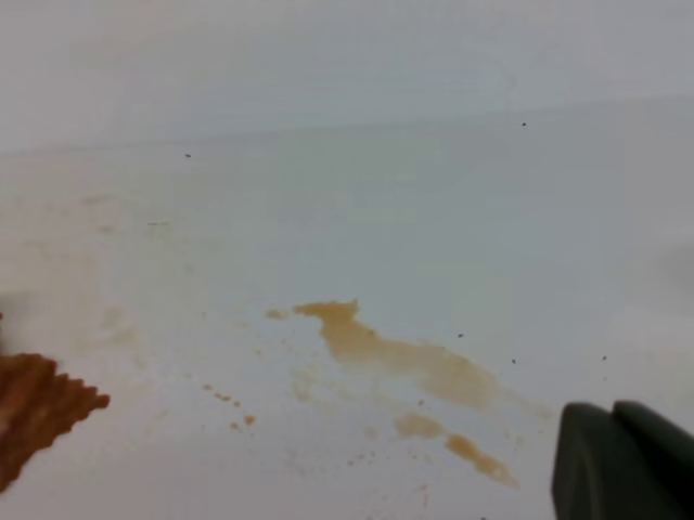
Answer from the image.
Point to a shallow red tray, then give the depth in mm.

No shallow red tray in view, so I can't say.

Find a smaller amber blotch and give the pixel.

479,459

